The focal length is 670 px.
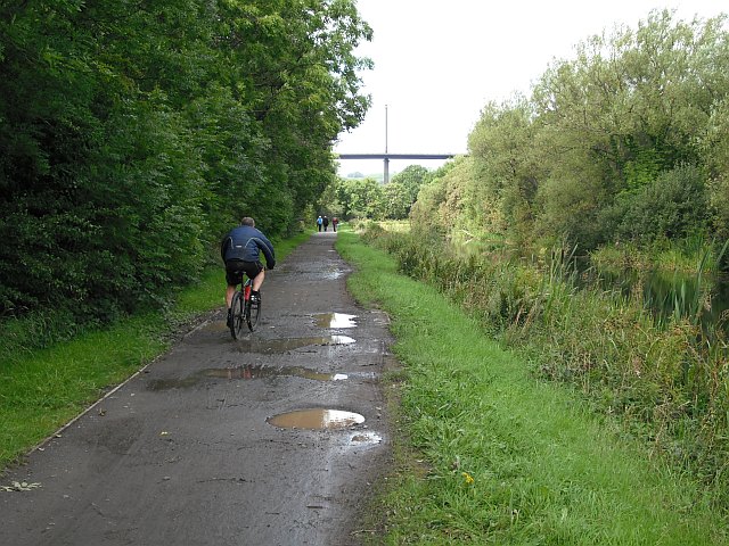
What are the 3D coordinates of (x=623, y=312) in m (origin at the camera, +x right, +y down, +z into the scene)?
(3.92, 0.59, 10.12)

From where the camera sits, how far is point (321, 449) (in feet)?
17.4

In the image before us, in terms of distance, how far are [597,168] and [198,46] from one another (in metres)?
28.4

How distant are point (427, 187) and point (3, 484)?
252 ft

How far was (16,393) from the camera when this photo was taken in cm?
652

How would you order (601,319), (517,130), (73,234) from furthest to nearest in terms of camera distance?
(517,130) → (601,319) → (73,234)

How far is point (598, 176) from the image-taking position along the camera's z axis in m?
37.0

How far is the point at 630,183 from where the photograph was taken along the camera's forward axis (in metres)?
35.1

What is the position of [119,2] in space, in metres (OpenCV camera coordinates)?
(-3.04, -3.35, 8.30)

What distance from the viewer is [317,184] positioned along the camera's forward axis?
37656 mm

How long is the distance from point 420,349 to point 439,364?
0.91m

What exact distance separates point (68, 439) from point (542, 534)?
12.5 feet

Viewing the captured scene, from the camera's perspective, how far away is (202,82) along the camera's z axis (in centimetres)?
1688

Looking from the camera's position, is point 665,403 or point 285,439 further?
point 665,403

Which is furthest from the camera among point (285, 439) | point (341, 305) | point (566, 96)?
point (566, 96)

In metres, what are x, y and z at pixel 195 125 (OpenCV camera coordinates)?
(-3.71, -3.23, 14.67)

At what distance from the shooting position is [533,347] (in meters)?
10.1

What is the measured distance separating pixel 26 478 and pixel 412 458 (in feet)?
9.04

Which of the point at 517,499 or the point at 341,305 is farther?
the point at 341,305

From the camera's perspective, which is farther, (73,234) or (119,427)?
(73,234)

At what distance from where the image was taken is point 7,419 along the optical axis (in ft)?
18.9

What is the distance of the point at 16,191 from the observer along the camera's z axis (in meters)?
8.76

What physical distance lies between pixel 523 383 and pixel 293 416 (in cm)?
294
